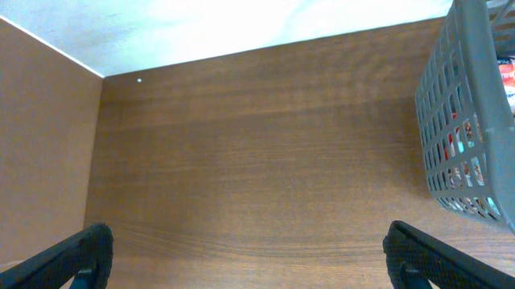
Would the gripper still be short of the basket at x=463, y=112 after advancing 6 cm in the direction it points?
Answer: Yes
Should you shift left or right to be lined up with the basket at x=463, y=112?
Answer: Right
